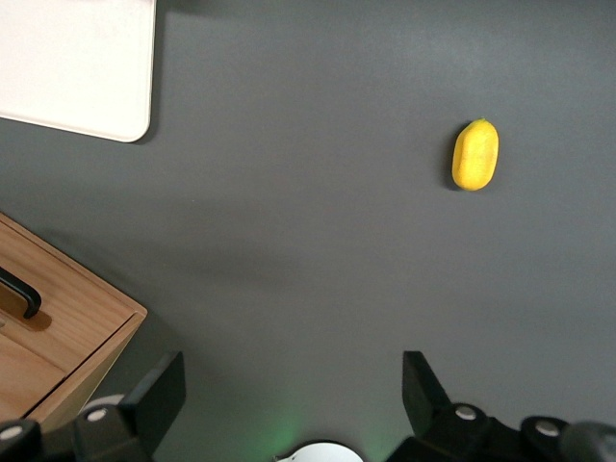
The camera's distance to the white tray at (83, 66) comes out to 18.4 inches.
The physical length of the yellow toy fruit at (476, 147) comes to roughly 3.3 inches.
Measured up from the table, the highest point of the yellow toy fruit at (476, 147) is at 1.8 inches.
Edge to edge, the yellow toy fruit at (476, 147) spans 1.9 inches.
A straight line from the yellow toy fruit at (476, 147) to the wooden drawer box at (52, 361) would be 21.4 inches long.
